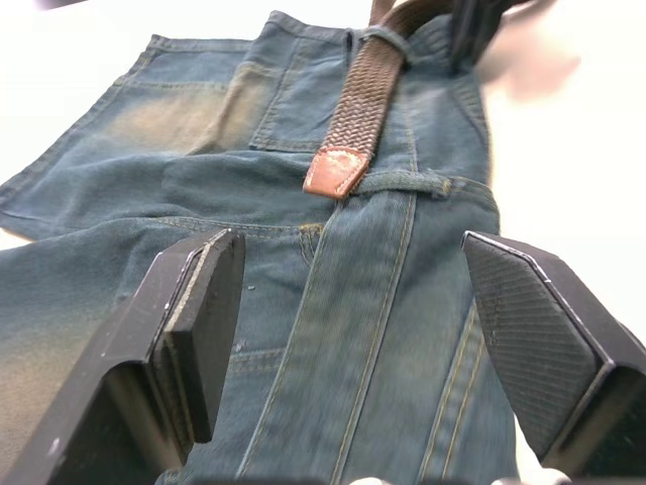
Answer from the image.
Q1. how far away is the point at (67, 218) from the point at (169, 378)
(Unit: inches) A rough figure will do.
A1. ~12 inches

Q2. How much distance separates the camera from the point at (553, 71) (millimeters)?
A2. ~271 millimeters

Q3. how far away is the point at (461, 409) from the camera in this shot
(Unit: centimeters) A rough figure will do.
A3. ~16 centimeters

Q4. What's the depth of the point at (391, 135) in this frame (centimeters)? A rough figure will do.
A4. ~25 centimeters

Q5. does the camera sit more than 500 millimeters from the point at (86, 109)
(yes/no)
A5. no

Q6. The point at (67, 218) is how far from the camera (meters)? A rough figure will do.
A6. ~0.30 meters

